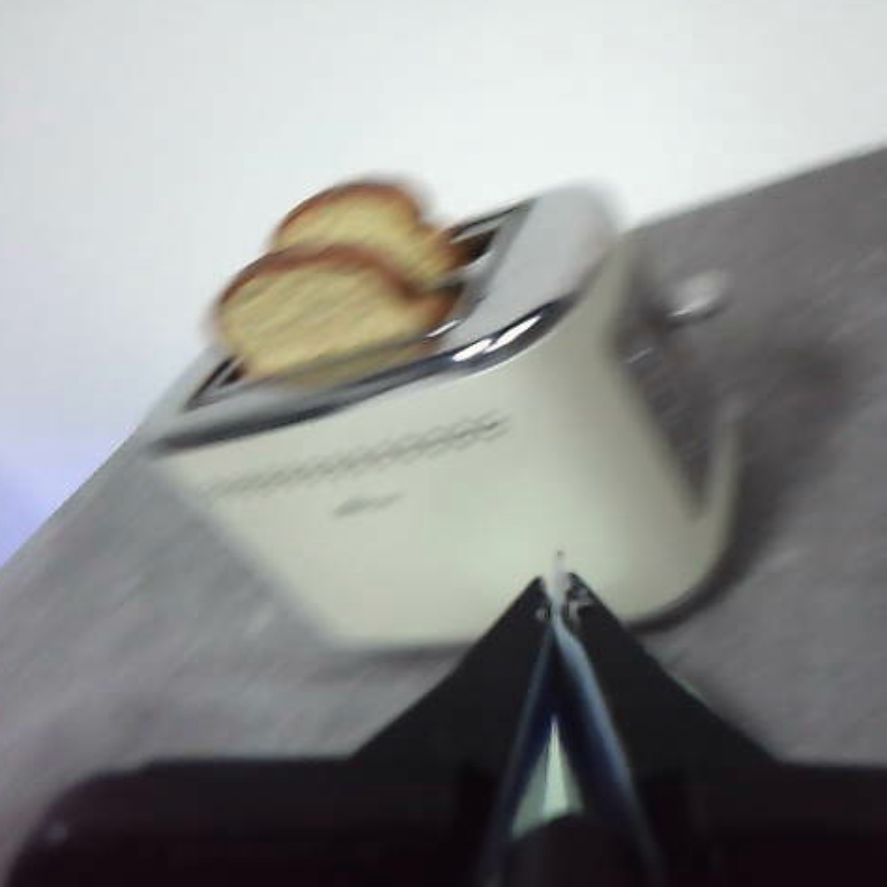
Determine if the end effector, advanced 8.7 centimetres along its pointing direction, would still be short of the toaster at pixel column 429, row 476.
yes
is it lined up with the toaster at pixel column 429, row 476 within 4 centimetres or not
no
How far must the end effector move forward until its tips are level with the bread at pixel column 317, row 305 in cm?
Still 23.8 centimetres.
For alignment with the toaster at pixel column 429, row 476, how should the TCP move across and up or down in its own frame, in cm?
It's 5.4 centimetres to the left and 7.4 centimetres down.
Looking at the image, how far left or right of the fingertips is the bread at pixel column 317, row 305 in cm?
Roughly 10.1 centimetres to the left.
